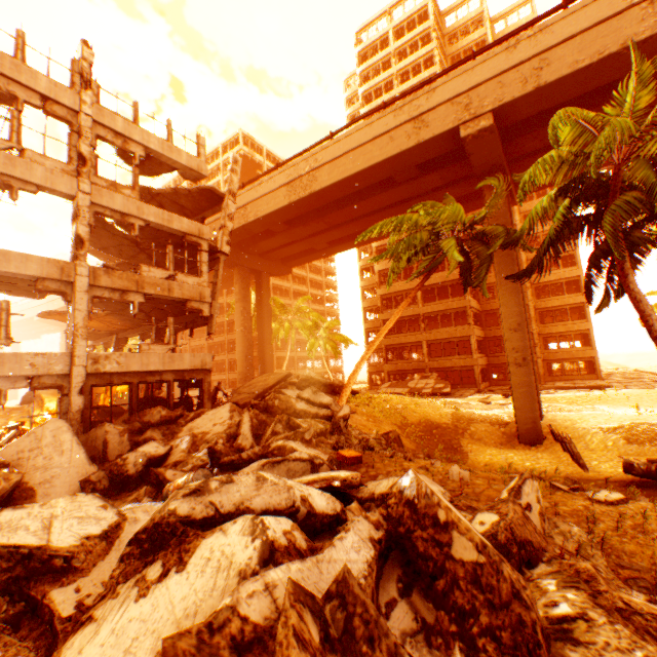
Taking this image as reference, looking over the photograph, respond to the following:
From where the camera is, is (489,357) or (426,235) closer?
(426,235)

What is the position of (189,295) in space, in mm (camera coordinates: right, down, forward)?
(-6034, -1447, 14250)

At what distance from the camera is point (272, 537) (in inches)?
98.7

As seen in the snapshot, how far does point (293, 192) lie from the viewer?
973 inches

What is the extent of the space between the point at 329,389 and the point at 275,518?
53.6ft

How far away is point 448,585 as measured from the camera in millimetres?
2602

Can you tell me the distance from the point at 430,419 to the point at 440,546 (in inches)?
753

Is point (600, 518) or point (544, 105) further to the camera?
point (544, 105)

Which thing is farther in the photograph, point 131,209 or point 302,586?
point 131,209

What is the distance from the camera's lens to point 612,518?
4727 mm

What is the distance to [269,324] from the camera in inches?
1414

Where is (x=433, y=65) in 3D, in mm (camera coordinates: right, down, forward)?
(12732, -31862, 39750)

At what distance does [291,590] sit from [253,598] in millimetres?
484

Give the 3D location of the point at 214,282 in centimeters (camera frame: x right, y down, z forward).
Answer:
(-567, -226, 1628)

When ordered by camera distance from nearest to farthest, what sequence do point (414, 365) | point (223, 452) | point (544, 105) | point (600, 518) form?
point (600, 518)
point (223, 452)
point (544, 105)
point (414, 365)

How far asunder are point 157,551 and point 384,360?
120ft

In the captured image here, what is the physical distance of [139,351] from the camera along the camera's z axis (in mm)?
12383

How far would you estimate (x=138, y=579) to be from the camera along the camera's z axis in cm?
265

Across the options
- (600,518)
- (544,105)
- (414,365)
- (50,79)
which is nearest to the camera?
(600,518)

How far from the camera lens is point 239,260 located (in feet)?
109

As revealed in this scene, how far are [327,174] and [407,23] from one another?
32.7m

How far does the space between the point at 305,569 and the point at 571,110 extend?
44.2 feet

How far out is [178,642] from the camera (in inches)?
60.1
